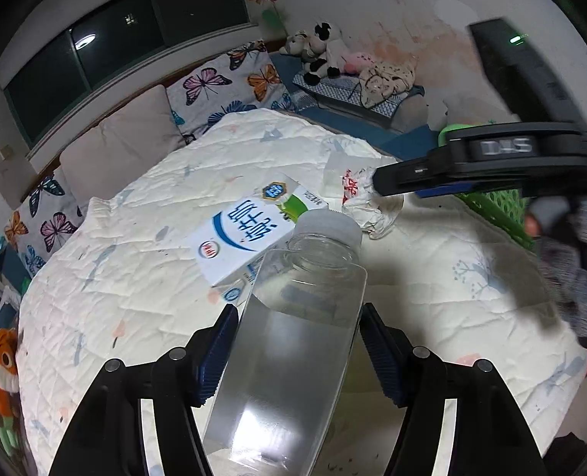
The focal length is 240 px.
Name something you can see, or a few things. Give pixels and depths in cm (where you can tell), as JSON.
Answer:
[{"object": "whitish cap", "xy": [324, 229], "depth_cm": 12.8}, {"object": "clear plastic bottle", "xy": [297, 351]}]

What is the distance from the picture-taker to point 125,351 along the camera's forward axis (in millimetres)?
169

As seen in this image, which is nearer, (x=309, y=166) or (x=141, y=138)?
(x=309, y=166)

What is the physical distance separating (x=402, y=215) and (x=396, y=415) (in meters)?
0.175

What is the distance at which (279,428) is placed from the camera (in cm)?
7.1

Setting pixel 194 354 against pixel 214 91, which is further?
pixel 214 91

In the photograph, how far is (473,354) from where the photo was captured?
0.120 m

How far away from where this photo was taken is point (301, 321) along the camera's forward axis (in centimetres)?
9.6

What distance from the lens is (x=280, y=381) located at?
0.269 feet

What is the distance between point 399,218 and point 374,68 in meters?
0.988

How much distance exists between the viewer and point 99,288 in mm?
225

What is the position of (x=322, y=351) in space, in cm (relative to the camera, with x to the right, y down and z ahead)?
(1.2, 4.7, 8.9)

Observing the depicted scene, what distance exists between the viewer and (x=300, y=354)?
0.088m

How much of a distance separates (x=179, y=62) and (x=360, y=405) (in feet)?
6.504

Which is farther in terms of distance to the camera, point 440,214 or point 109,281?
point 109,281

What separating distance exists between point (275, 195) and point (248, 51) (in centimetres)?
109.2

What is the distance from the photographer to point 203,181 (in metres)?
0.313

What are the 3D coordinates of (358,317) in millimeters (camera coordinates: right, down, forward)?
(30, 36, 101)
